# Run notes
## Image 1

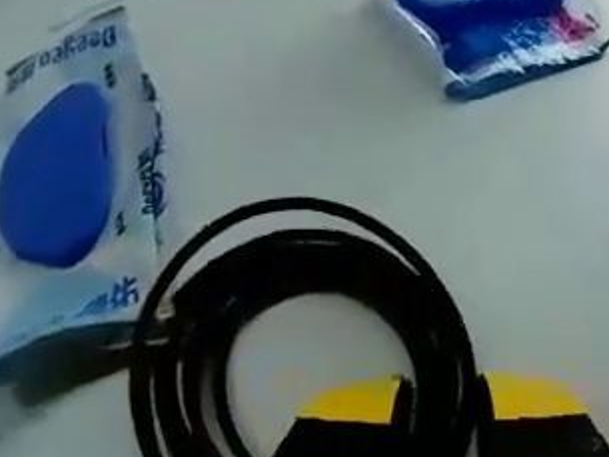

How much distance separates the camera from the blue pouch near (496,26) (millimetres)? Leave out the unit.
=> 196
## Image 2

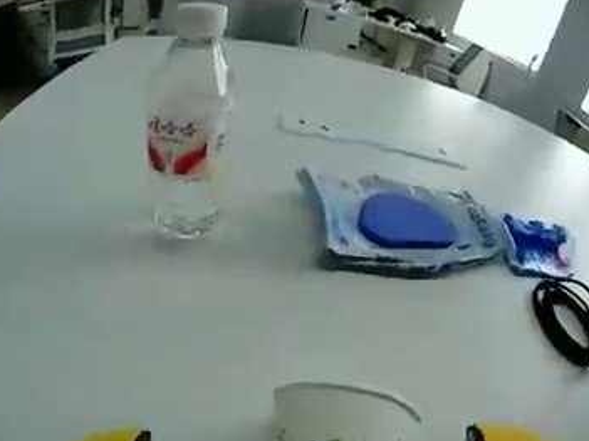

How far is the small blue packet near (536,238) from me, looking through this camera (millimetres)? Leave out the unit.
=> 356
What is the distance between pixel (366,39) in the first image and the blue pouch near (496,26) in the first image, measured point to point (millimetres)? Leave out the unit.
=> 74
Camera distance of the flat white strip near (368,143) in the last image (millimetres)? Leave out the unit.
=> 481
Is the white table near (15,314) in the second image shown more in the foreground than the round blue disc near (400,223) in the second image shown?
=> Yes
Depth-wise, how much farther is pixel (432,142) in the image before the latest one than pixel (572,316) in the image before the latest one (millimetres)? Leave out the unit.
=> 48
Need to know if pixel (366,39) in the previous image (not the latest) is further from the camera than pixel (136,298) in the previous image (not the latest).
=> Yes
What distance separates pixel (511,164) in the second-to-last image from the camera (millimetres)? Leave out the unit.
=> 160
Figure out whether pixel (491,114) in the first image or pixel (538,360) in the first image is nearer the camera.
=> pixel (538,360) in the first image
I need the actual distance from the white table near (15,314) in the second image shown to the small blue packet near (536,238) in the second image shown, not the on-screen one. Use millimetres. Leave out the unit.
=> 518
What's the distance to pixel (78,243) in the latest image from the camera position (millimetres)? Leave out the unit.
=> 247
